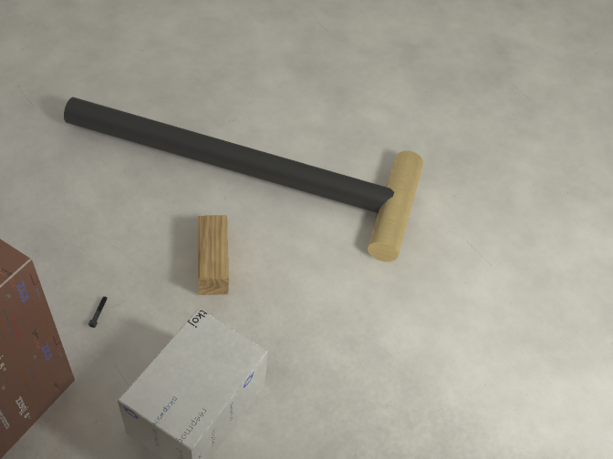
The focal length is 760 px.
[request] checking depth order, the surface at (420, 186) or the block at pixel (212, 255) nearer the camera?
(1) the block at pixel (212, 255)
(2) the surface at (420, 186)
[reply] (1) the block at pixel (212, 255)
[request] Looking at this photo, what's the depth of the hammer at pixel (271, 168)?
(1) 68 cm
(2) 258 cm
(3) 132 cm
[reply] (1) 68 cm
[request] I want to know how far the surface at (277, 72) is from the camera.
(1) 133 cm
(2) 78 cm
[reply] (2) 78 cm
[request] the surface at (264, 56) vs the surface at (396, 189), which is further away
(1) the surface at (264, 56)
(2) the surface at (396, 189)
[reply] (1) the surface at (264, 56)
